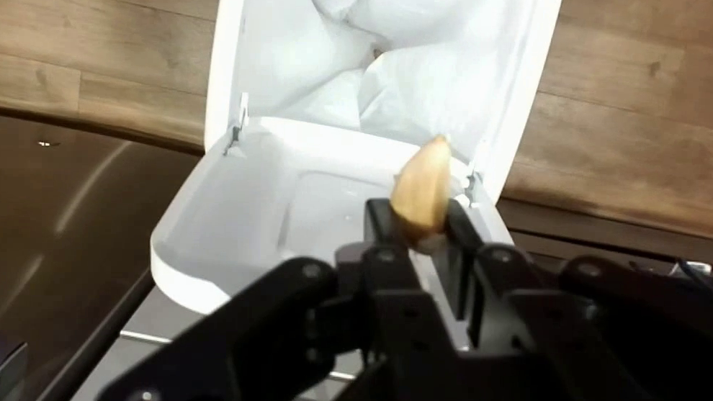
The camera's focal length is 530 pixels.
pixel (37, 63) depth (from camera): 105 centimetres
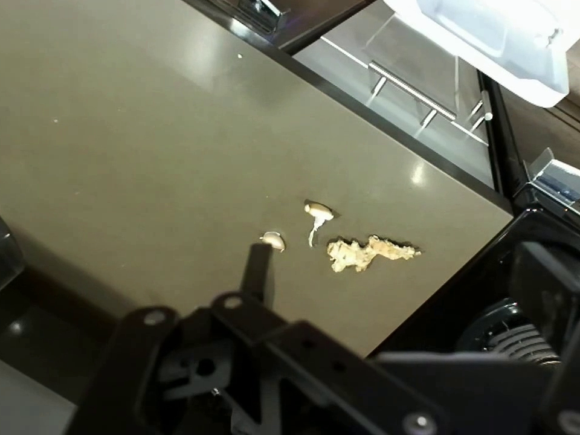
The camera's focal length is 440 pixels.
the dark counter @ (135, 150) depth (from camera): 58 centimetres
